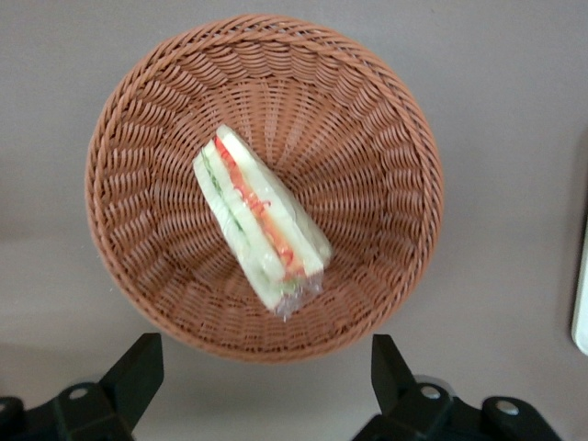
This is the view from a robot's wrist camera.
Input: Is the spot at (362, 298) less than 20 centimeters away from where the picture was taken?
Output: no
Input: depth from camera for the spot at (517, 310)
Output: approximately 38.6 centimeters
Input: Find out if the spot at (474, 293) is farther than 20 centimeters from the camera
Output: yes
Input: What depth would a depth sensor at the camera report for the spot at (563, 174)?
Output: approximately 34.1 centimeters
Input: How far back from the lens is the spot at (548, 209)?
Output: approximately 35.2 centimeters
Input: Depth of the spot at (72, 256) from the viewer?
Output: approximately 36.2 centimeters
